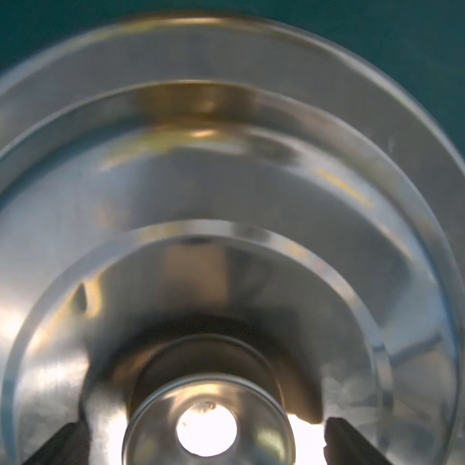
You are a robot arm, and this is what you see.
Operator: Tool frame: the lid at pixel (113, 167)'s up/down offset from the tool axis?
Robot: 2.7 inches up.
Operator: What is the lateral distance, with direction, from the gripper tips to the lid at pixel (113, 167)?
Robot: 1.3 inches to the left.
Operator: Along the approach vector, what's the offset from the TCP to the lid at pixel (113, 167)?
Robot: Approximately 1.5 inches.
